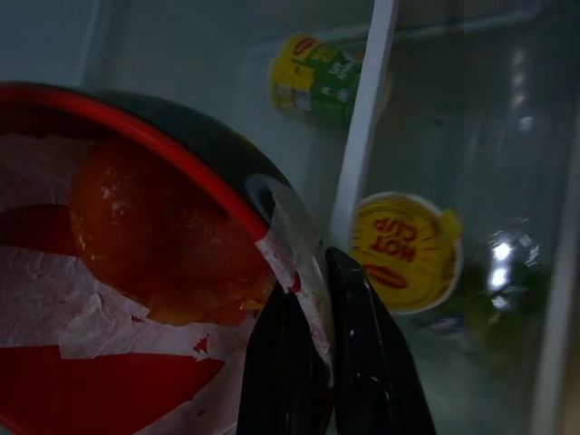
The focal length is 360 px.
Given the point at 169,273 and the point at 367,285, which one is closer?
the point at 367,285

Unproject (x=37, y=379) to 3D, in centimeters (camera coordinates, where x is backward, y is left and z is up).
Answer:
(-13.4, 9.4, -6.0)

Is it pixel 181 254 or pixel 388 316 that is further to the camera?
pixel 181 254

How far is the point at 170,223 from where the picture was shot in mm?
122

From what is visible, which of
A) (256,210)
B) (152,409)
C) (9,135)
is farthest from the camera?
(152,409)

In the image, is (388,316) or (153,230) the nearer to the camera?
(388,316)

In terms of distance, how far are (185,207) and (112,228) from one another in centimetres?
2.3

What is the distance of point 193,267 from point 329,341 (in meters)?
0.075

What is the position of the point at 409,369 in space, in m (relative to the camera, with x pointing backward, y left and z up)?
(-0.064, -0.021, -0.027)

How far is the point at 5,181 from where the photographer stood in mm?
117

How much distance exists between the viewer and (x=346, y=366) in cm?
6.4

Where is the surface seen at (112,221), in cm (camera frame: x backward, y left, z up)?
(-11.1, 5.5, -0.1)

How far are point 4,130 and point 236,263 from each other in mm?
78

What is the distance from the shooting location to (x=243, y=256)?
12.5 centimetres

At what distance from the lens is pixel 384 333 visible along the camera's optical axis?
68 millimetres

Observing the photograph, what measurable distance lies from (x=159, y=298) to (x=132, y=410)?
0.050 m

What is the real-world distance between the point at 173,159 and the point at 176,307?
0.280 feet

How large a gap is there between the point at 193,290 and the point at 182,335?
28 mm

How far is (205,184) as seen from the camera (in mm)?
61

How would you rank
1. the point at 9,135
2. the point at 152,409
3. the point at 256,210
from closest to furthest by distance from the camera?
the point at 256,210
the point at 9,135
the point at 152,409

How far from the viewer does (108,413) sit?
0.139m

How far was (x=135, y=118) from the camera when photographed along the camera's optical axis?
6.0cm

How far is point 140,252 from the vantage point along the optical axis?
0.121m
